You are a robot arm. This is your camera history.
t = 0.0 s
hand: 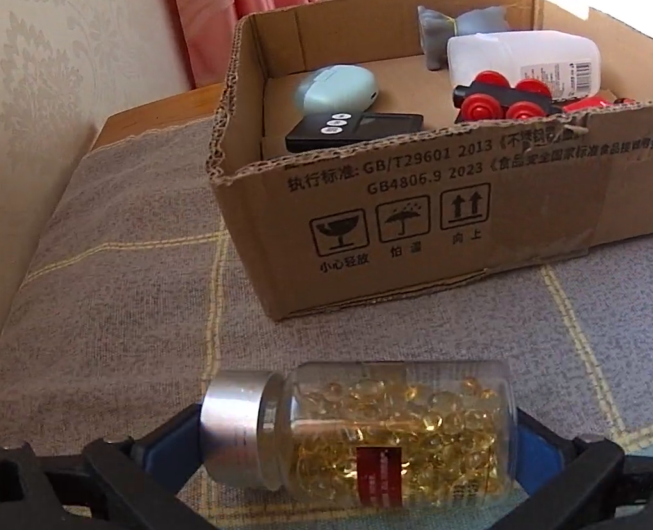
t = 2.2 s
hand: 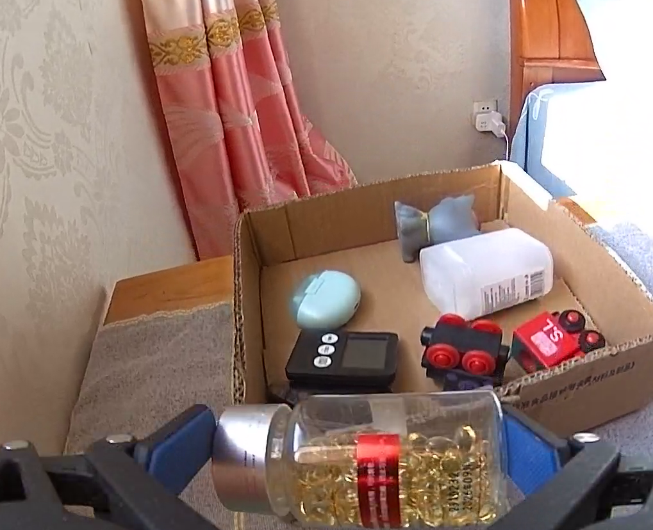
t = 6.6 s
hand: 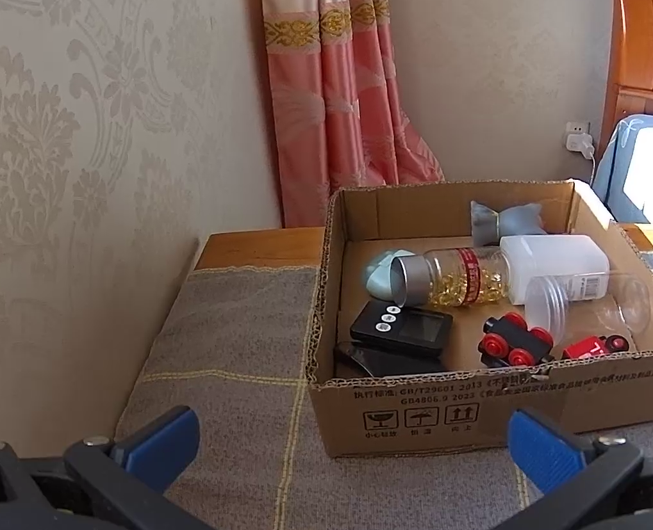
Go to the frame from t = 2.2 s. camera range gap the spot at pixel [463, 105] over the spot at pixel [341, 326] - 107.9 cm
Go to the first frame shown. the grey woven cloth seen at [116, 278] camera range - 23.7 cm
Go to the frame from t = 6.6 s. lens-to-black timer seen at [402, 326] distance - 34.4 cm
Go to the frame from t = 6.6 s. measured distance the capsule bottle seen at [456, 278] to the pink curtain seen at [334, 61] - 61.1 cm
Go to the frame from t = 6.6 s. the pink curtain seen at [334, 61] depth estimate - 82.0 cm
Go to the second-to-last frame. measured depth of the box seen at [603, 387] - 22.6 cm
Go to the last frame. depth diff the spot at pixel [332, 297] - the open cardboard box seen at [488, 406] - 11.0 cm
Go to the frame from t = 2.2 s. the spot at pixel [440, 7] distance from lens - 124.8 cm
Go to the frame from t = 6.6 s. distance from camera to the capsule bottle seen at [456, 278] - 35.3 cm
